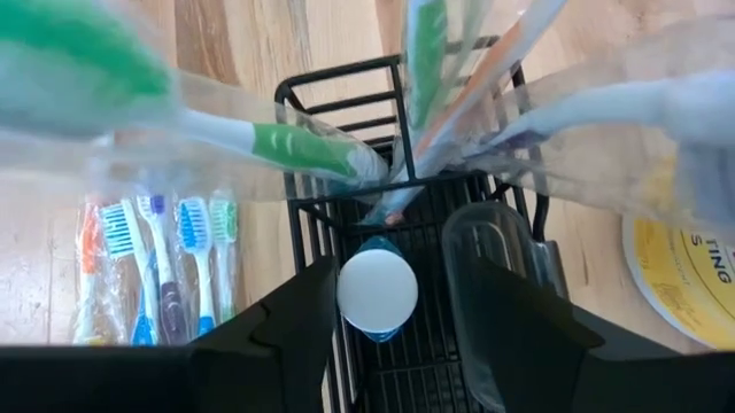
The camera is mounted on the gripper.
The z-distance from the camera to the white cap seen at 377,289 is 9.2 cm.
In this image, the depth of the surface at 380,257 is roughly 9.3 cm.
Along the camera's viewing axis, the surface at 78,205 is 23.2 cm out.
